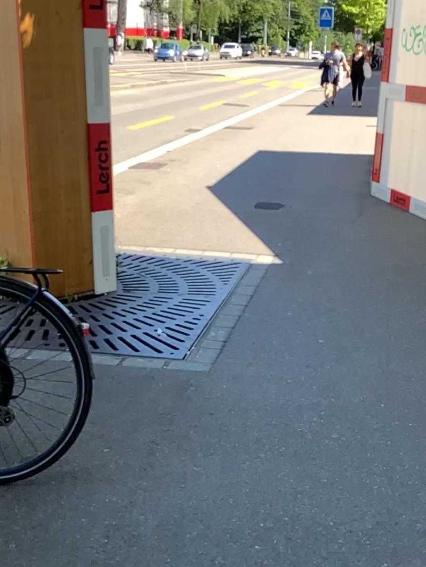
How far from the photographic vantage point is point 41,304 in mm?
2930

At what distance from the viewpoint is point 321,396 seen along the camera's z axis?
3595 mm

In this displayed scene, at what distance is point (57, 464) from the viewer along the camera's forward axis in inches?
117

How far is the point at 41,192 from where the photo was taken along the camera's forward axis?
15.9 ft

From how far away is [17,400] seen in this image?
10.8 feet

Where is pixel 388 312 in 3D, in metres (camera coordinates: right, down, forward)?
(0.98, 0.16, 4.69)

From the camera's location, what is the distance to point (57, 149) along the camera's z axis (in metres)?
4.74

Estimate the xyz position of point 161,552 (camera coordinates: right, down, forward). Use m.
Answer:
(-0.15, 0.79, 2.48)

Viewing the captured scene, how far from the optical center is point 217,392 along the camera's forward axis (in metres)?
3.64

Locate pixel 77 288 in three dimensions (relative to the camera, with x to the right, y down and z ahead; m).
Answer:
(-0.79, 0.03, 5.05)

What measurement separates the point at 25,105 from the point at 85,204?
2.11 feet

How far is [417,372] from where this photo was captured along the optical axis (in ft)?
12.6

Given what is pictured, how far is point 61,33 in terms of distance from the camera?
4.57m

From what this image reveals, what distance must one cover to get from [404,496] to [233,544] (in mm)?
636
